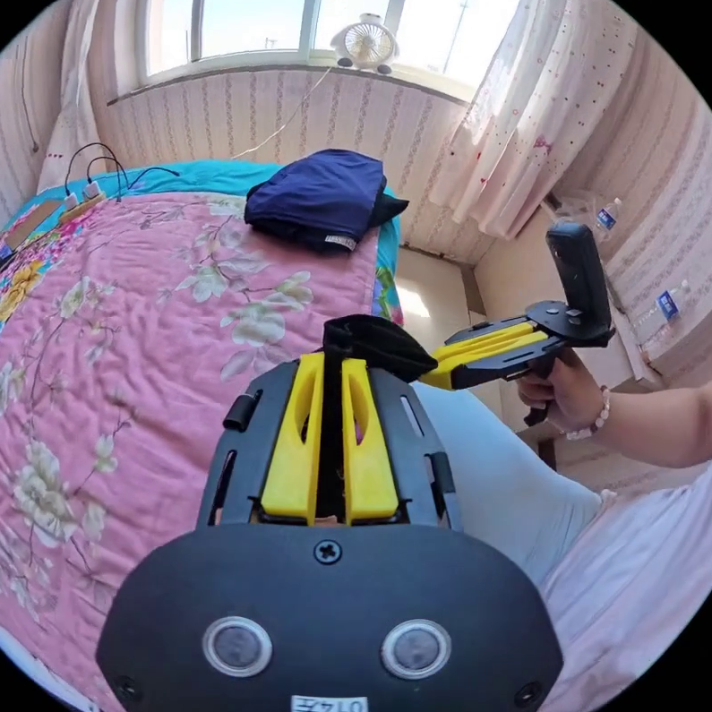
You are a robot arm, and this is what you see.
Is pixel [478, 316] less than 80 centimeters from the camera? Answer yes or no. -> No
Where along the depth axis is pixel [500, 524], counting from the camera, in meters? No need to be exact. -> The camera is 0.24 meters from pixel [500, 524].
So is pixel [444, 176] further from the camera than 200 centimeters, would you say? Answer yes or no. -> No
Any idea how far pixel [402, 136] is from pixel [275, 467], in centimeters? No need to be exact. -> Around 134 centimeters.
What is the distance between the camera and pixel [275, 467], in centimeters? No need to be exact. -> Estimated at 7 centimeters.
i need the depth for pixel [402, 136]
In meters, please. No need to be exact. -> Roughly 0.89 meters from the viewpoint.
